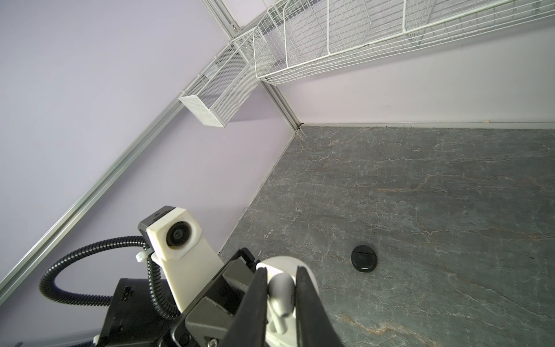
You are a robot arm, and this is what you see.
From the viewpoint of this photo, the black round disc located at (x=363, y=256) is 39.1 centimeters away.
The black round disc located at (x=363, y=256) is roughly 4.7 centimeters across.
